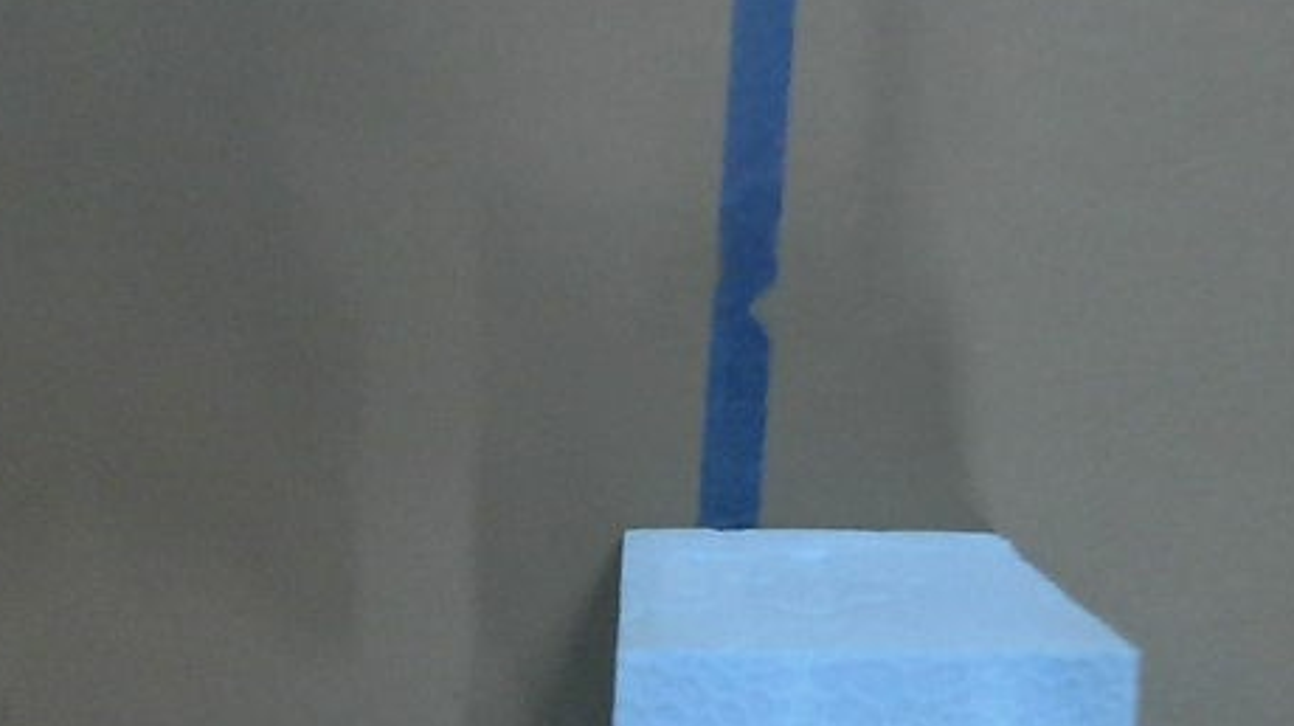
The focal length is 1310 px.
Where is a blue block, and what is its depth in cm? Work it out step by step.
Location: (859, 707)
Opposite edges: (617, 706), (1135, 706)
Size in the image = 1135 - 617 = 518 px
Actual size: about 6.0 cm
Distance = focal length * actual size / size in the image = 1310 * 6.0 / 518 = 15.2 cm
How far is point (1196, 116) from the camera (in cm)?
21.4
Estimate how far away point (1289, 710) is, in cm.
21.6
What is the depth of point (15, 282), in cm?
20.3
